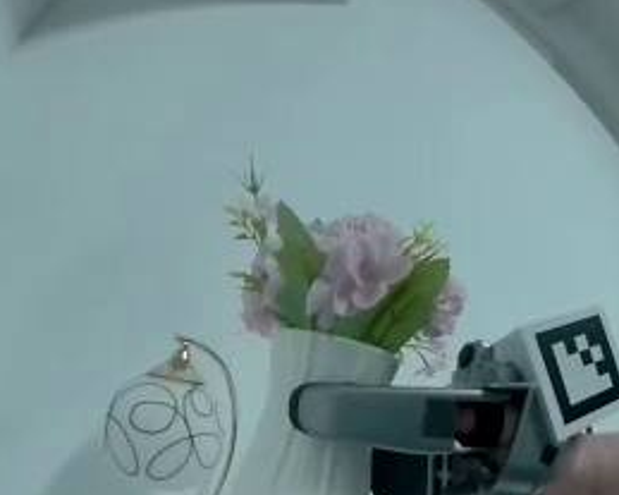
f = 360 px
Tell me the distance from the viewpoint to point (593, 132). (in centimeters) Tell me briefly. Seen from the camera, point (593, 132) lies at a depth of 128.1 centimeters.
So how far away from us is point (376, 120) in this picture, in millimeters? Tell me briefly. From the lens, point (376, 120) is about 791 millimeters away.
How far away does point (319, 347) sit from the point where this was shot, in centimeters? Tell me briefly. The range from the camera to point (319, 347) is 18.6 centimeters.
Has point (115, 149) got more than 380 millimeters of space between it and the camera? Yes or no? yes
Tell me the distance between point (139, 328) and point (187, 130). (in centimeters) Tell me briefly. The 3D distance between point (139, 328) and point (187, 130) comes to 33.1 centimeters.
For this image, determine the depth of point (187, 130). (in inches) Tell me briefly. Along the camera's viewing axis, point (187, 130) is 25.1 inches out.
